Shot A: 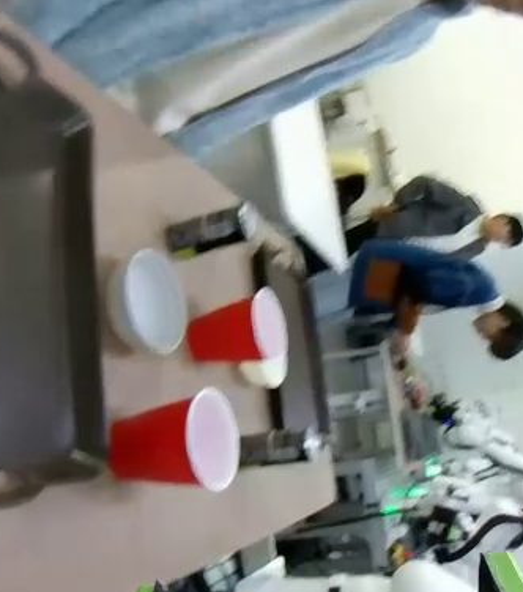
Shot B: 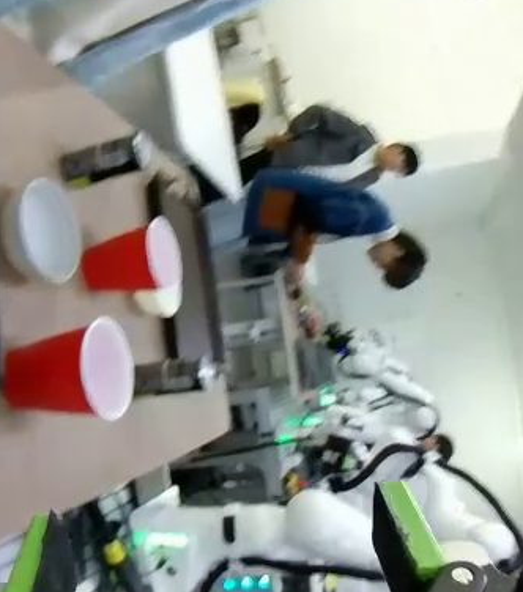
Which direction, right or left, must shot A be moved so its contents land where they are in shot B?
left
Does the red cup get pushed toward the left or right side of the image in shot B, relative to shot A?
left
